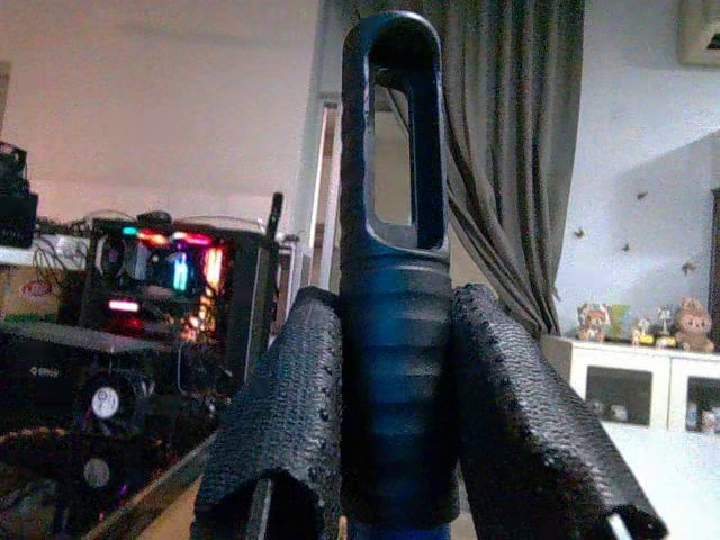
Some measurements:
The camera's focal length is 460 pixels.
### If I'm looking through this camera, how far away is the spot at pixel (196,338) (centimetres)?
109 cm

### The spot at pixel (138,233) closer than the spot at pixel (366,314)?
no

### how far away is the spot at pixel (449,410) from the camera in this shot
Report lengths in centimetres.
8 cm

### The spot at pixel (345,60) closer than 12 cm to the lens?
yes

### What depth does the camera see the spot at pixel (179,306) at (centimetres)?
112 cm

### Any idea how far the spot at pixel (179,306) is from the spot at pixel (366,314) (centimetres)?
113 cm

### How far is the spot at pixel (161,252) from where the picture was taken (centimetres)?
114 cm

